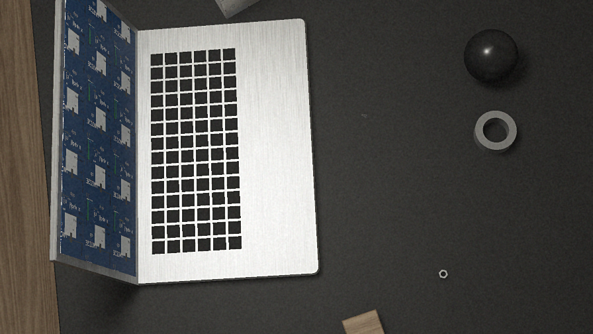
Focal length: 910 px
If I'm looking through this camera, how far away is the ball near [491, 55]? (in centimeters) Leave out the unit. 108.9
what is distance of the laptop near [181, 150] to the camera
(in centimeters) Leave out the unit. 114.3
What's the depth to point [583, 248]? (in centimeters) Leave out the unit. 108.6
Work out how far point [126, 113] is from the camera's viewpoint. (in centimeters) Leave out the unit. 112.3
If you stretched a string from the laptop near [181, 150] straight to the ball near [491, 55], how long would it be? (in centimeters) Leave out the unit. 39.9
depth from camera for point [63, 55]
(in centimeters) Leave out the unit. 97.5
